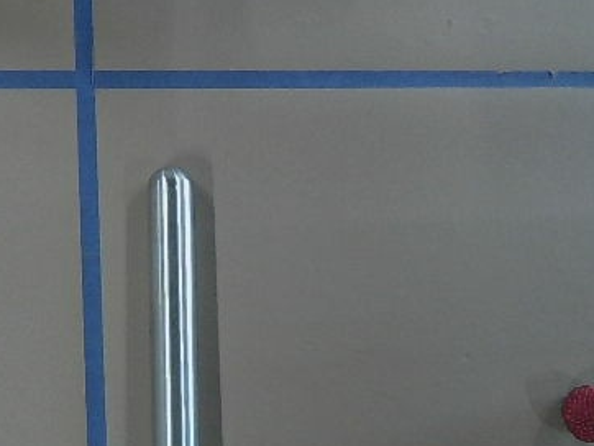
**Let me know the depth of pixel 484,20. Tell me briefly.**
17.8 in or so.

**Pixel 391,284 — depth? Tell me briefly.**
16.9 in, roughly.

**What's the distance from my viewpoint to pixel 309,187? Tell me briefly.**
16.7 in from the camera.

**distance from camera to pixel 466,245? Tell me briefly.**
About 17.3 in.

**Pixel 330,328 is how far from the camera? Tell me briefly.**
16.6 in or so.

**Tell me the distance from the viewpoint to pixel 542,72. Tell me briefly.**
Its depth is about 17.9 in.

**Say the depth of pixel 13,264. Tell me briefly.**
Approximately 15.5 in.

